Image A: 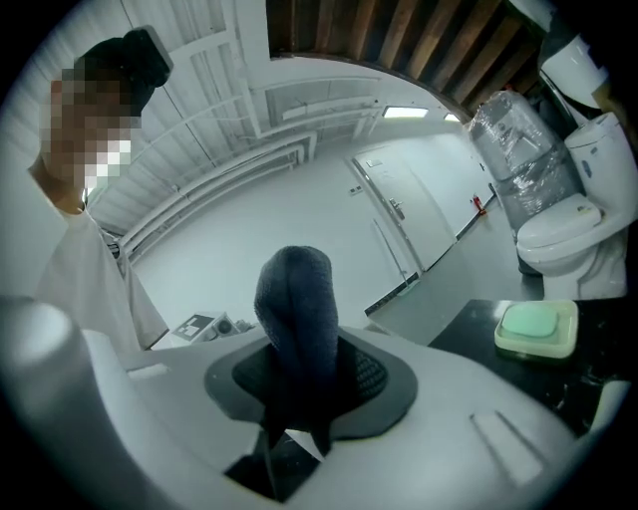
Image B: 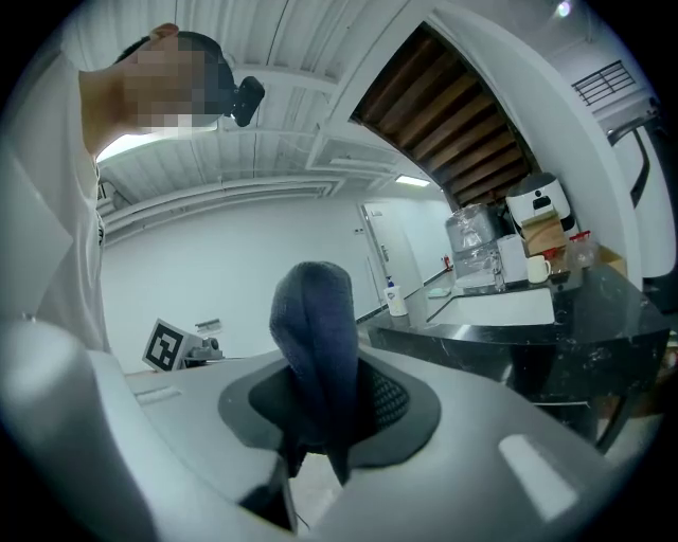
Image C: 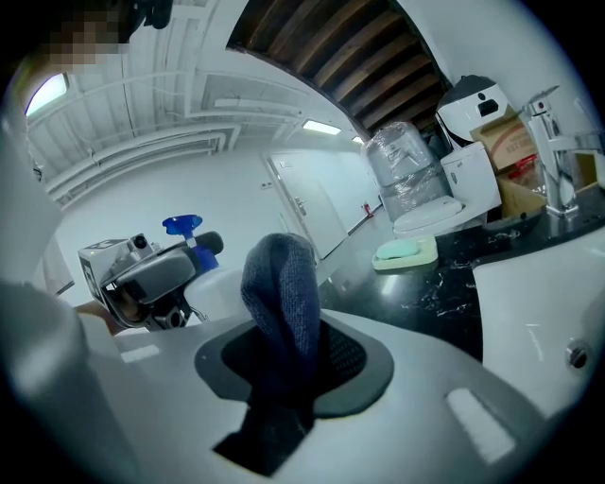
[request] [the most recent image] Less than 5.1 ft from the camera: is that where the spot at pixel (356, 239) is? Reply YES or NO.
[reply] NO.
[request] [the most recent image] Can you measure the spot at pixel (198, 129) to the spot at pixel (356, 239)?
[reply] Approx. 10 ft.
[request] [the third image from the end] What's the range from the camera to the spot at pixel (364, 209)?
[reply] Approx. 6 ft.
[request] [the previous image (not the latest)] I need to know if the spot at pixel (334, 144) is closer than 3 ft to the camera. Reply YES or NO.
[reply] NO.
